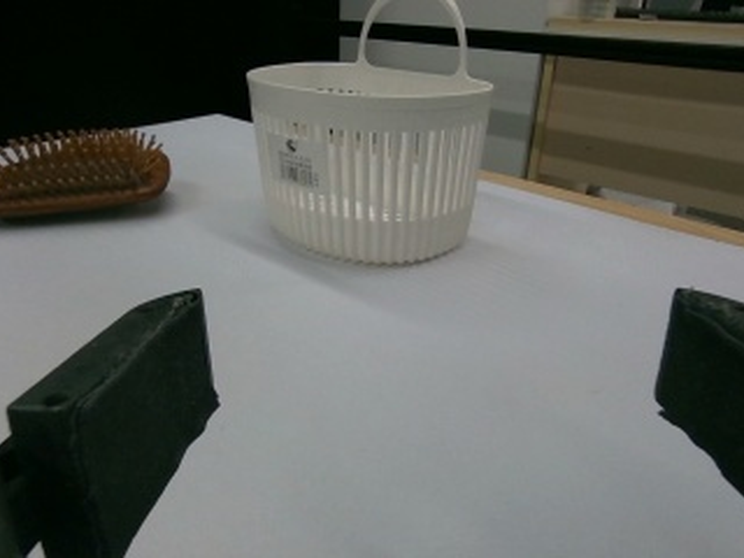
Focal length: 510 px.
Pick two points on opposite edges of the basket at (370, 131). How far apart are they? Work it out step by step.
Real size ~ 14.0 cm
Edges: (258, 148), (486, 120)
Size in pixels = sqrt((486 - 258)**2 + (148 - 120)**2) = 230 px
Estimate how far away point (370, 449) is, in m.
0.184
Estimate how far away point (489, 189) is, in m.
0.450
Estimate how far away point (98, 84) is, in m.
1.319
